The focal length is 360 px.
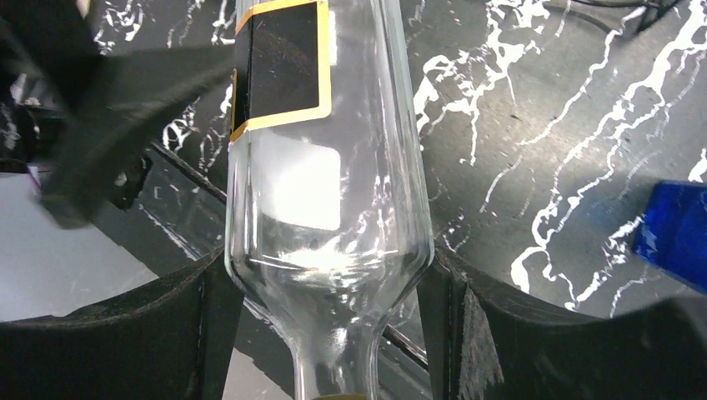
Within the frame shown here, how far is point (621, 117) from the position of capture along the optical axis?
0.26 m

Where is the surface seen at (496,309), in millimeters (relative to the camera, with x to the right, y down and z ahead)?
(30, 22, 75)

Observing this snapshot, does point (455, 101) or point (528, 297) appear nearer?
point (528, 297)

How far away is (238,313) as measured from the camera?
133mm

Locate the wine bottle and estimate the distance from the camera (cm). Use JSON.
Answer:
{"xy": [325, 192], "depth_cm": 11.1}

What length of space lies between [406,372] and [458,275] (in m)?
0.26

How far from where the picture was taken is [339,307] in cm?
10.8

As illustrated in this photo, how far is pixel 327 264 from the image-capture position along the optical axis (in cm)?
10.6

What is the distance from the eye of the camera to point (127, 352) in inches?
2.60

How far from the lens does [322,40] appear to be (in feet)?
0.41

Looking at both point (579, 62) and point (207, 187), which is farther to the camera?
point (207, 187)

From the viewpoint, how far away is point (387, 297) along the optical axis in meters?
0.11

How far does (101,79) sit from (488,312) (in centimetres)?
18.8

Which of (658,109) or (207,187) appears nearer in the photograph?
(658,109)

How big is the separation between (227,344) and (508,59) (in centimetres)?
27.3

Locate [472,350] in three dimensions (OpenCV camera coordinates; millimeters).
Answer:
(29, 36, 88)

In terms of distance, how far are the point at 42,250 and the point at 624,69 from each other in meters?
0.65

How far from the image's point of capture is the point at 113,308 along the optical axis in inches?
2.97
